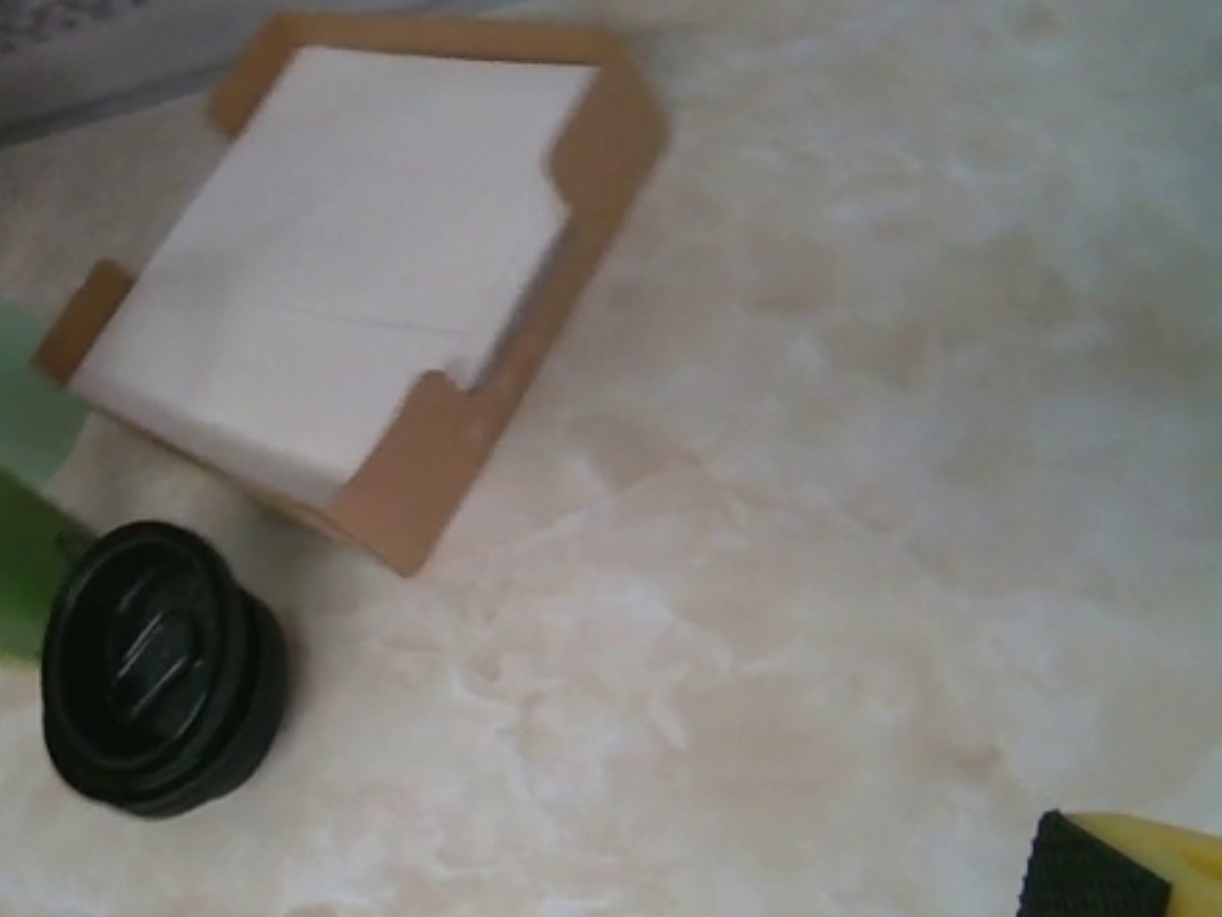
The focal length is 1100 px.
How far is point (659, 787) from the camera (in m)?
0.32
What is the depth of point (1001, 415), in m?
0.32
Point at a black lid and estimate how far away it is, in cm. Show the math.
Location: (165, 659)
Edges: (163, 523), (163, 812)
Span in pixels = 812 − 523 = 289 px
Actual span ≈ 9.7 cm
Depth = focal length × actual span / span in pixels = 1100 × 9.7 / 289 = 36.9 cm
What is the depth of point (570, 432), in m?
0.40
